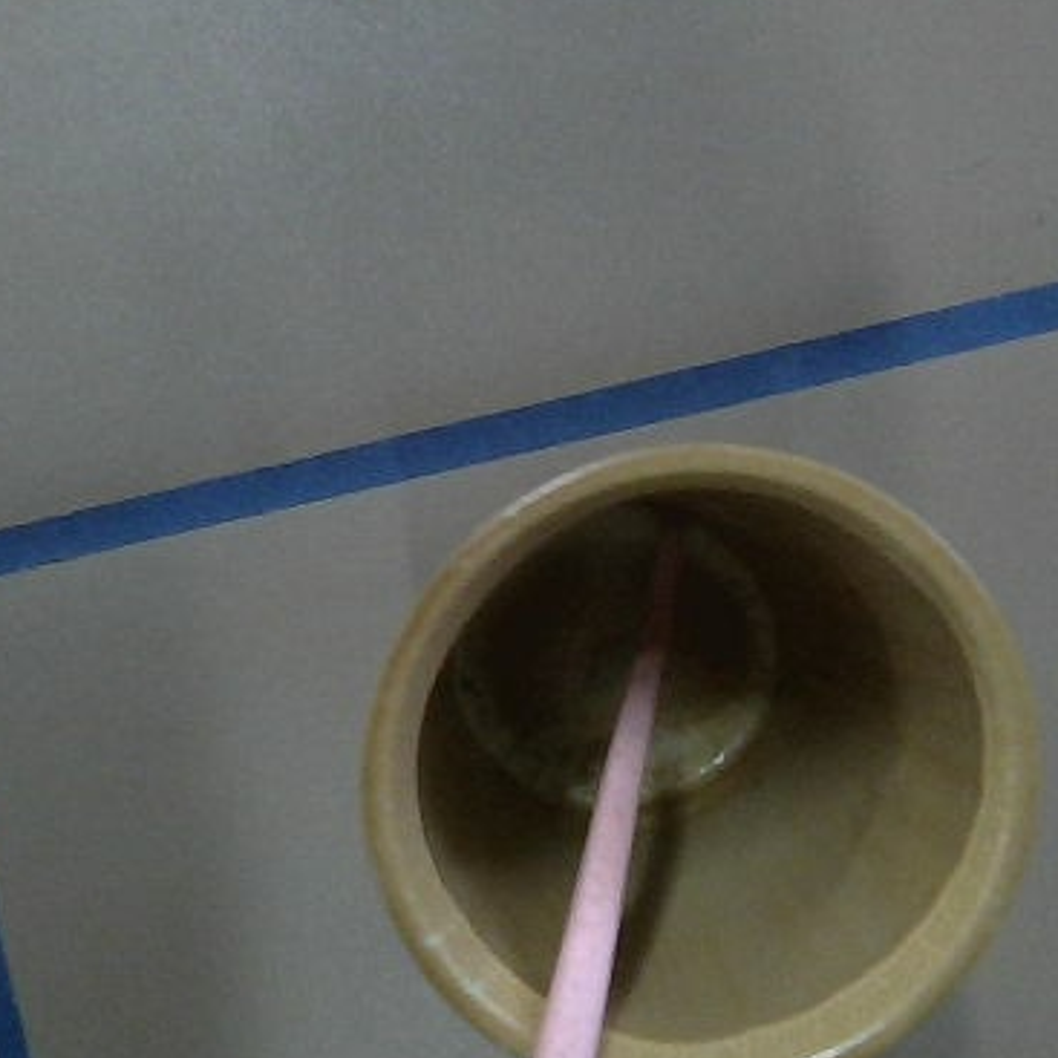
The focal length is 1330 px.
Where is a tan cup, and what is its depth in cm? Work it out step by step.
Pixel: (837, 961)
Edges: (367, 772), (1036, 772)
Apparent span = 1036 − 367 = 669 px
Actual span ≈ 8.5 cm
Distance = focal length × actual span / apparent span = 1330 × 8.5 / 669 = 16.9 cm
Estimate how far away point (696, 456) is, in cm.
16.5
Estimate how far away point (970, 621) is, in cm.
16.7
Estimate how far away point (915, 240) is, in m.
0.287
